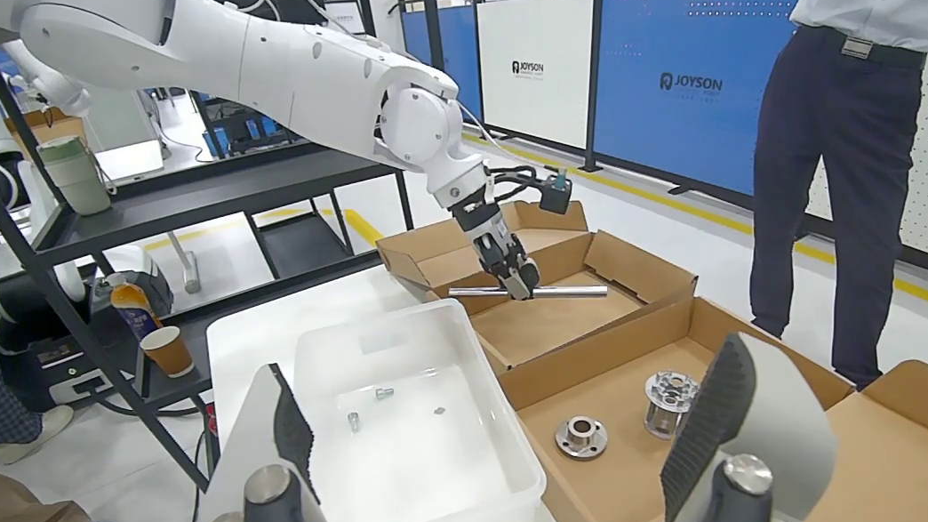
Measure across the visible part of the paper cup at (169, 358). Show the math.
Actual span ≈ 11.2 cm
Opposite edges: (155, 330), (179, 376)
Apparent span = sqrt((179 - 155)^2 + (376 - 330)^2) = 52 px
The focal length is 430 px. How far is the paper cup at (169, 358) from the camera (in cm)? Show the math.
Depth = focal length * actual span / apparent span = 430 * 11.2 / 52 = 92.6 cm
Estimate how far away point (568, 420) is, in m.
0.499
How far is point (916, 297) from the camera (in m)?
1.600
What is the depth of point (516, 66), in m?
3.090
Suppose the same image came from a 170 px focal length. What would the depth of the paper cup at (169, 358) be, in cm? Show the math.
Depth = focal length * actual span / apparent span = 170 * 11.2 / 52 = 36.6 cm
